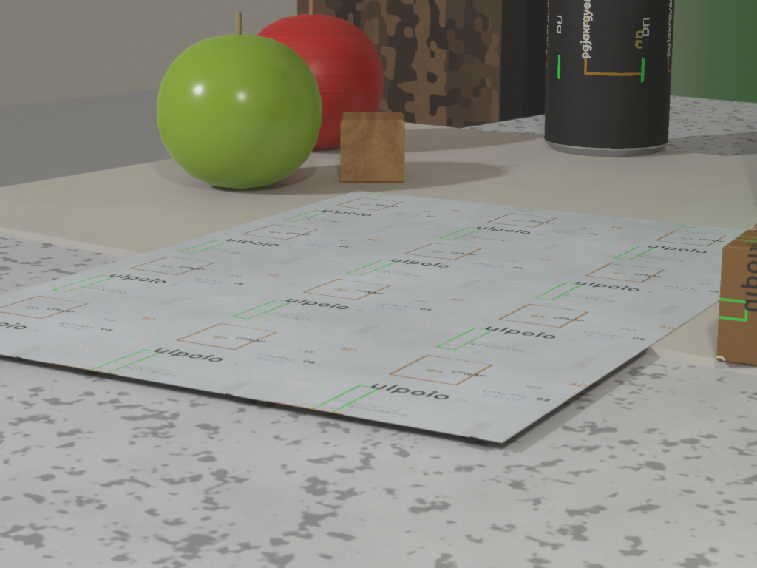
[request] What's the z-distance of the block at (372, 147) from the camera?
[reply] 0.778 meters
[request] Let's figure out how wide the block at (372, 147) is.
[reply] 0.030 meters
